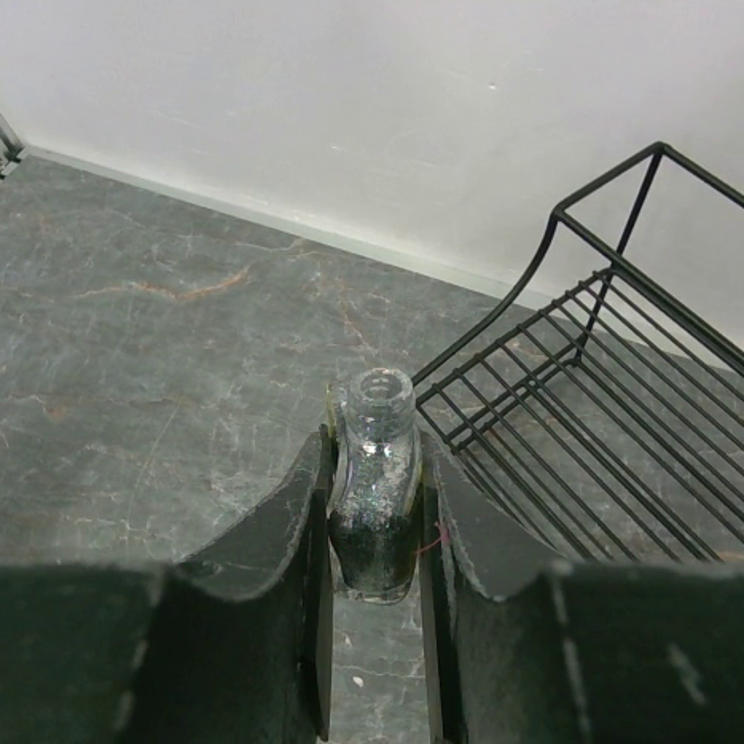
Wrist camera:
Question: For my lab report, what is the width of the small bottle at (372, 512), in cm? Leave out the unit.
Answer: 1.5

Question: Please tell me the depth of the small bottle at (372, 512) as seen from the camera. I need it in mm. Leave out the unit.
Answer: 112

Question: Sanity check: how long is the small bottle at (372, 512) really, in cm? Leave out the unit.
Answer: 4.4

